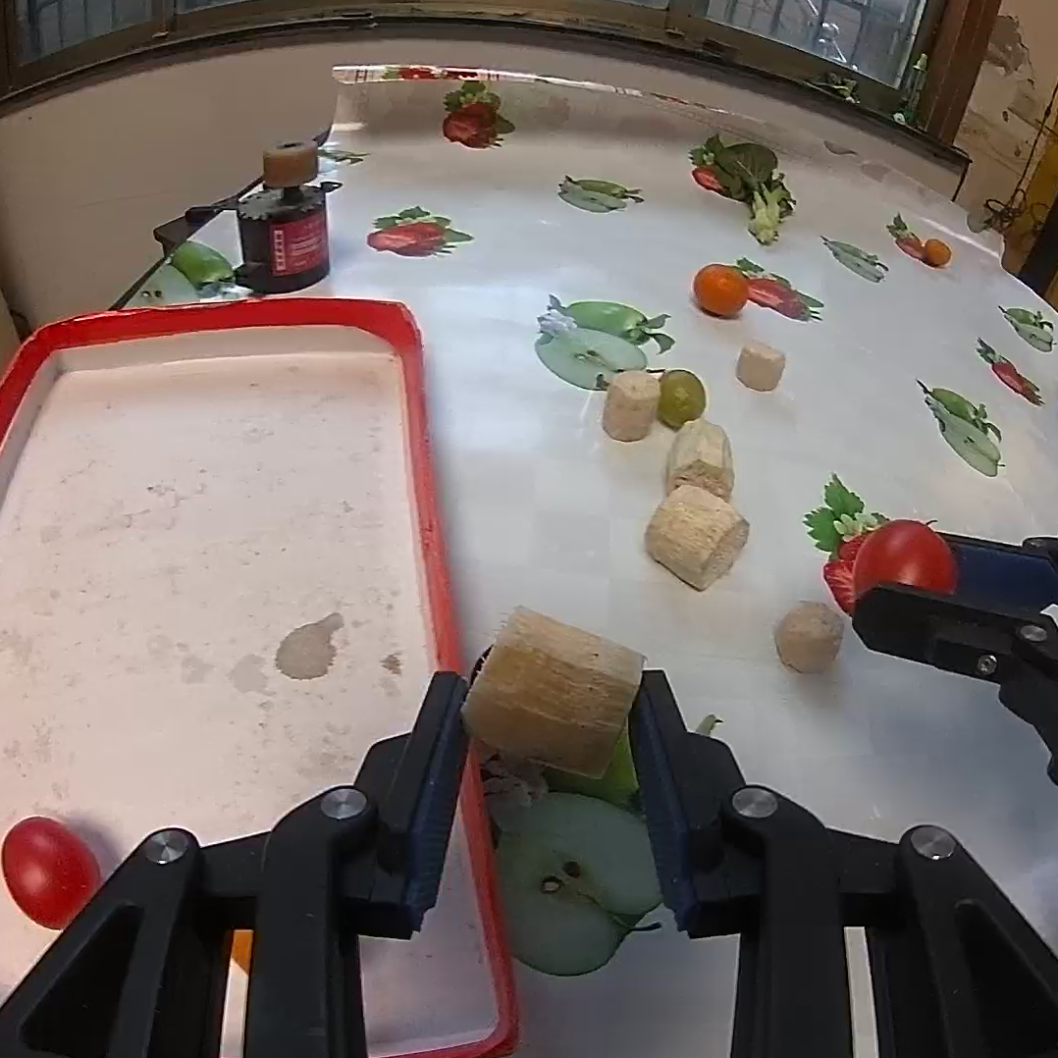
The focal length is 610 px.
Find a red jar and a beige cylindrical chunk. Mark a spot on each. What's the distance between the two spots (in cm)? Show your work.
Red jar: at (286, 239), depth ≈ 30.4 cm
Beige cylindrical chunk: at (558, 706), depth ≈ 11.0 cm
Offset in the image plane ≈ 25.9 cm
Depth offset = 30.4 - 11.0 = 19.4 cm
Distance = √(offset in the image plane² + depth offset²) = √(25.9² + 19.4²) = 32.4 cm
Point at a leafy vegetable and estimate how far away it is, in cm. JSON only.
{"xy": [750, 176], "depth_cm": 53.1}
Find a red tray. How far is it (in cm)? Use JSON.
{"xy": [421, 441], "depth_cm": 22.3}
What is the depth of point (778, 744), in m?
0.194
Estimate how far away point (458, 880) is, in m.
0.153
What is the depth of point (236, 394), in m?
0.253
